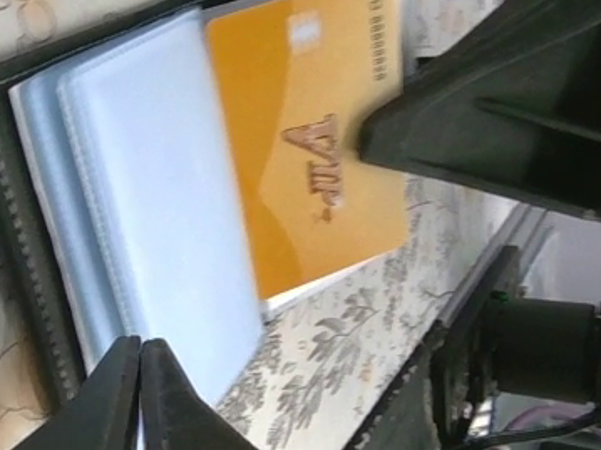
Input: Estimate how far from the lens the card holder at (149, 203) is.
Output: 15.4 cm
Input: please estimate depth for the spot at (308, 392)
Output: 27.5 cm
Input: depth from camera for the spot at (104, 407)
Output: 9.8 cm
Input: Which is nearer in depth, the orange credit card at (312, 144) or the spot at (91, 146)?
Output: the spot at (91, 146)
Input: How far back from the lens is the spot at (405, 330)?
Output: 37.8 cm
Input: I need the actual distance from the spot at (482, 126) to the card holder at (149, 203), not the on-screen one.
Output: 11.0 cm
